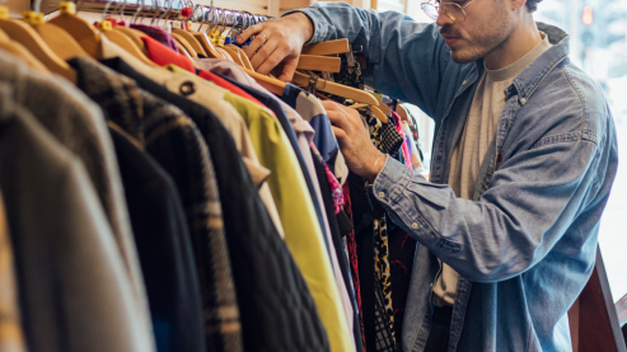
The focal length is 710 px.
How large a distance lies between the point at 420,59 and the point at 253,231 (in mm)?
1124

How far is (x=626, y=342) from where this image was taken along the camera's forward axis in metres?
2.20

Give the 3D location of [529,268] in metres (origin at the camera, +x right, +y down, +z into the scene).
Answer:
(0.42, 0.18, 1.39)

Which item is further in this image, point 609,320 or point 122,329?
point 609,320

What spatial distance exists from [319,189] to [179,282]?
401 mm

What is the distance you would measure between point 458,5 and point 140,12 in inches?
26.3

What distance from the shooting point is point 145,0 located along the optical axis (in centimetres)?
106

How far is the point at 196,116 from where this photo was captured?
714 mm

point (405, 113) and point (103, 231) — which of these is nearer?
point (103, 231)

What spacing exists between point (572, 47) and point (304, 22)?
8.66 feet

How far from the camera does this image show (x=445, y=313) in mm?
1442

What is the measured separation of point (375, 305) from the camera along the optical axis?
1220 millimetres

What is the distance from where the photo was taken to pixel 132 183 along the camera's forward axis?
61 centimetres

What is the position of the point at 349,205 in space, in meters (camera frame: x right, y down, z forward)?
(0.06, 0.05, 1.16)

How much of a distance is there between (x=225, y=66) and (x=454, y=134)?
75 centimetres

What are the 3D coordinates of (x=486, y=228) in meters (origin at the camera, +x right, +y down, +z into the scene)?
(0.30, 0.09, 1.22)

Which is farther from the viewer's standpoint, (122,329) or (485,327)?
(485,327)

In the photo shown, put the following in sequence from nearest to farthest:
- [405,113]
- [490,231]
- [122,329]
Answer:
[122,329], [490,231], [405,113]

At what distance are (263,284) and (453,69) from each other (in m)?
1.13

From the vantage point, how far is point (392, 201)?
118 cm

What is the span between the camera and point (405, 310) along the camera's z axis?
4.72ft

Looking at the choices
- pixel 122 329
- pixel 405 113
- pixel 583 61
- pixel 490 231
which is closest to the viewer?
pixel 122 329

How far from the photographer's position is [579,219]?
143 cm
